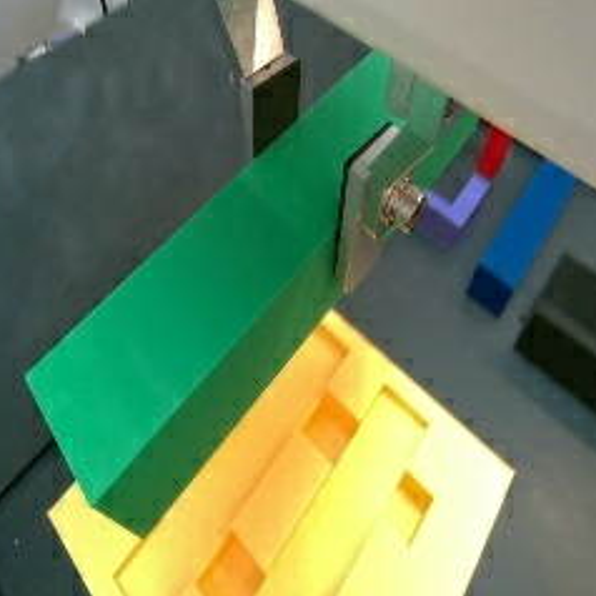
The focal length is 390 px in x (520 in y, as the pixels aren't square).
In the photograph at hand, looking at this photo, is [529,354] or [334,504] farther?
[529,354]

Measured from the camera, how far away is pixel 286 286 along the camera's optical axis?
118 millimetres

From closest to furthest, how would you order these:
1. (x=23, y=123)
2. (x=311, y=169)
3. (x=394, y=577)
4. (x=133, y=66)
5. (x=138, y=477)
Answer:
(x=138, y=477), (x=311, y=169), (x=394, y=577), (x=23, y=123), (x=133, y=66)

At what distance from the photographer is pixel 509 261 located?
1.269ft

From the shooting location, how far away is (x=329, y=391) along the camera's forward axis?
305 millimetres

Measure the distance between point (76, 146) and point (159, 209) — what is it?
82 mm

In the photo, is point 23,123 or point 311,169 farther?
point 23,123

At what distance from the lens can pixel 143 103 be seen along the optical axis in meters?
0.376

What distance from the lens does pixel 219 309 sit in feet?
0.368

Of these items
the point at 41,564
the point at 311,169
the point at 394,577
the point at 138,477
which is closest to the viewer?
the point at 138,477

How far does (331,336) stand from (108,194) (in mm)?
228

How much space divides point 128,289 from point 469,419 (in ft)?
1.059

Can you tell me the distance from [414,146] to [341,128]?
4.6 cm

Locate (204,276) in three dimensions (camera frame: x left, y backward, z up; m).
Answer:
(0.028, -0.117, 0.005)

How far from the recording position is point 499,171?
50.3 cm

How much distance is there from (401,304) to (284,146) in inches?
11.55

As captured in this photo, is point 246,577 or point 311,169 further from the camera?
point 246,577

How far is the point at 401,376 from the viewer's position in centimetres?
31.1

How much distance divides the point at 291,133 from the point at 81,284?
28.2 centimetres

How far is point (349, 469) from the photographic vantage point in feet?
0.938

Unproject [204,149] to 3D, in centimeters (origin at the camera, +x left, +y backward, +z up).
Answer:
(9.9, -41.2, 11.8)

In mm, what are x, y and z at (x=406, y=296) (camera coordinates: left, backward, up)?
(-113, -413, 1)

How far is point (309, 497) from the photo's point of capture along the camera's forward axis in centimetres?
26.9
